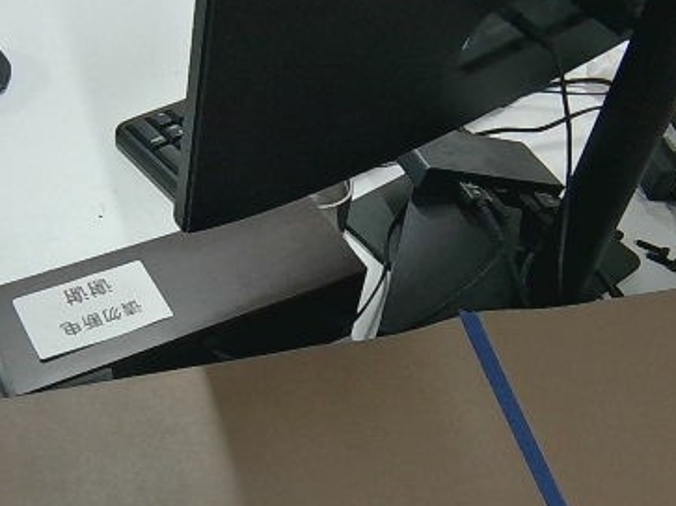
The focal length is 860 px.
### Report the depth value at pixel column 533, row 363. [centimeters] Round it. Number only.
47

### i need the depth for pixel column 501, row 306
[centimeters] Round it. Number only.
59

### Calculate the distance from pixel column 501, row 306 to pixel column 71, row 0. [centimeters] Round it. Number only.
52

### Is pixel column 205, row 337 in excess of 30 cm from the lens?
Yes

